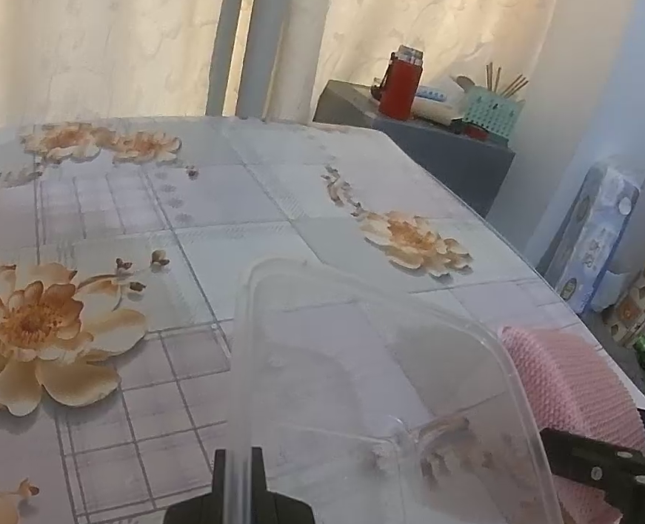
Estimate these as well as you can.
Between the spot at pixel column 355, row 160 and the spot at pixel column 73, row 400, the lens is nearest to the spot at pixel column 73, row 400.
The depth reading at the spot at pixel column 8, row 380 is 18.1 centimetres.
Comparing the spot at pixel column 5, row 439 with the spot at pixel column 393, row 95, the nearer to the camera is the spot at pixel column 5, row 439.
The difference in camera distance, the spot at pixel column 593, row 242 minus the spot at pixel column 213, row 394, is 110.0 centimetres.
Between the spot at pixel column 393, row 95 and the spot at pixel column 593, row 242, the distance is 80.6 centimetres.
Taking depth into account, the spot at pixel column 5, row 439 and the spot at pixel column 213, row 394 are 10.5 centimetres apart.
